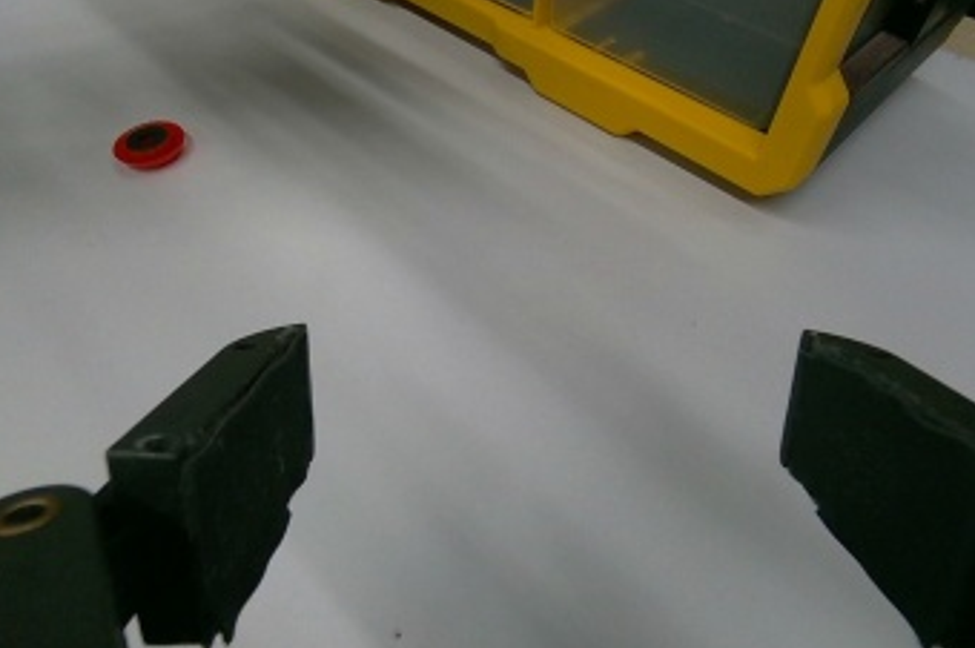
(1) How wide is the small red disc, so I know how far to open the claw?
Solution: 3.0 cm.
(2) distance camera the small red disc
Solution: 26.8 cm.
